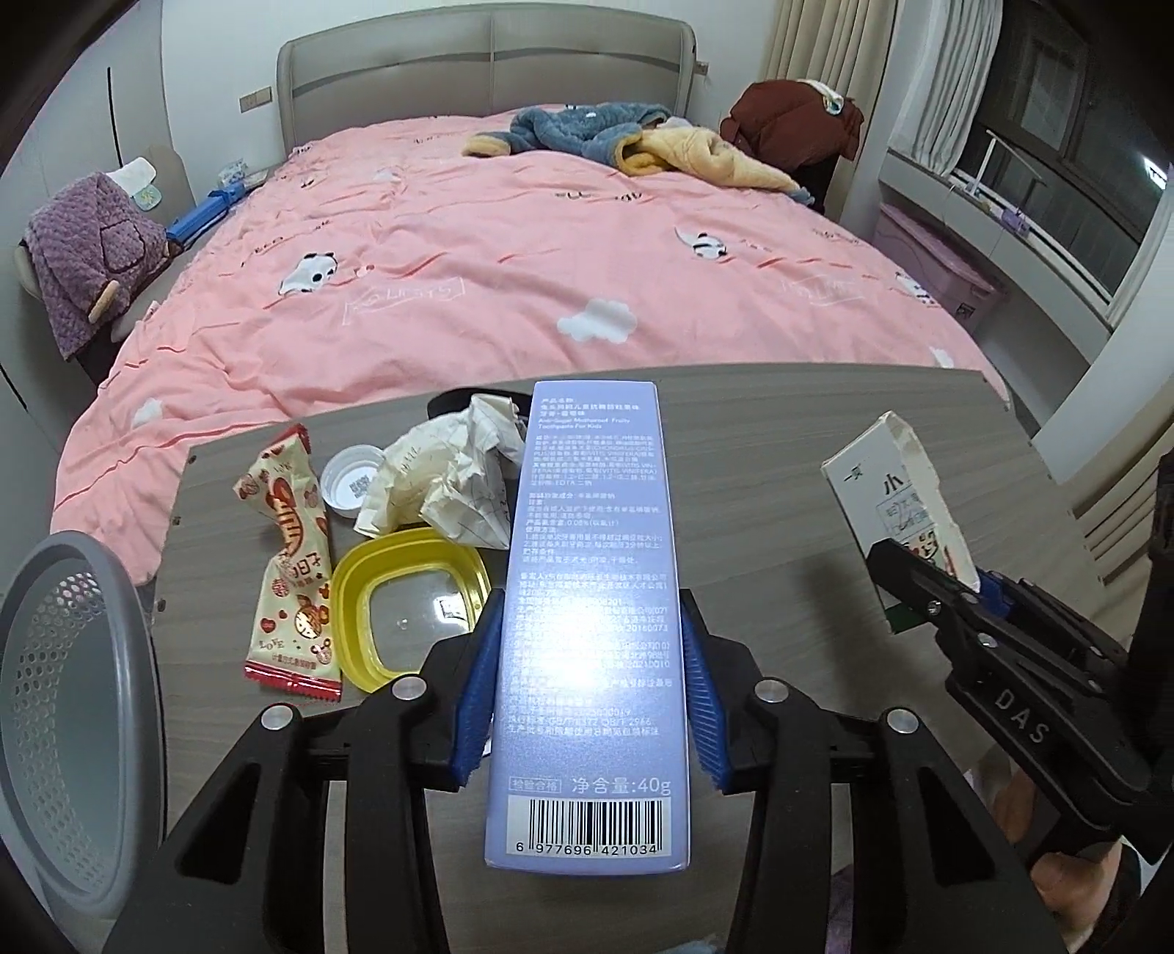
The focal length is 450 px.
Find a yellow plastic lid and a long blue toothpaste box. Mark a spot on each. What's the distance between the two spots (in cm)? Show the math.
Yellow plastic lid: at (454, 577), depth ≈ 19.8 cm
Long blue toothpaste box: at (588, 766), depth ≈ 8.4 cm
Difference across the image ≈ 6.5 cm
Depth difference = 19.8 − 8.4 = 11.4 cm
Distance = √(difference across the image² + depth difference²) = √(6.5² + 11.4²) = 13.1 cm
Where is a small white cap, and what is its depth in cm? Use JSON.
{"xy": [348, 475], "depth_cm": 22.1}
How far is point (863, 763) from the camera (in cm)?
6.1
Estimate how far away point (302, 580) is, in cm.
16.7
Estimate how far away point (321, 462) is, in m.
0.226
